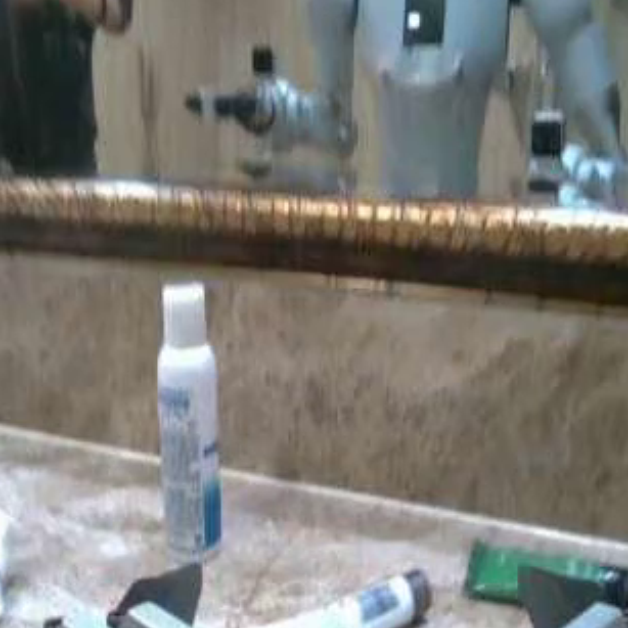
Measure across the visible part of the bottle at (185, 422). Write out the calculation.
True span ~ 3.6 cm
Edges: (161, 423), (216, 421)
Apparent span = sqrt((216 - 161)**2 + (423 - 421)**2) = 55 px
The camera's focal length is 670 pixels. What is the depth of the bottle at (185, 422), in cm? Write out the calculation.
Depth = focal length * true span / apparent span = 670 * 3.6 / 55 = 43.9 cm
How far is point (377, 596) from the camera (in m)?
0.390
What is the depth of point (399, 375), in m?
0.509
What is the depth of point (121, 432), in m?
0.594
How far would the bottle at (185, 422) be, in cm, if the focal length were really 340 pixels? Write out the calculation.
Depth = focal length * true span / apparent span = 340 * 3.6 / 55 = 22.3 cm
